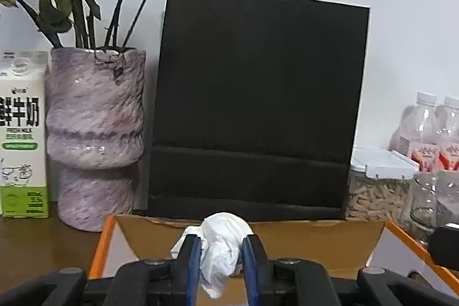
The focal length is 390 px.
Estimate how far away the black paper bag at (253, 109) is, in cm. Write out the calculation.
Actual size ~ 25.2 cm
Opposite edges: (155, 98), (355, 121)
Apparent size = sqrt((355 - 155)**2 + (121 - 98)**2) = 201 px
Depth = focal length * actual size / apparent size = 390 * 25.2 / 201 = 48.9 cm
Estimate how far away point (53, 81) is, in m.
0.456
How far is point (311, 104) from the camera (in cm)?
47.7
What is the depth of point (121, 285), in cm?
8.6
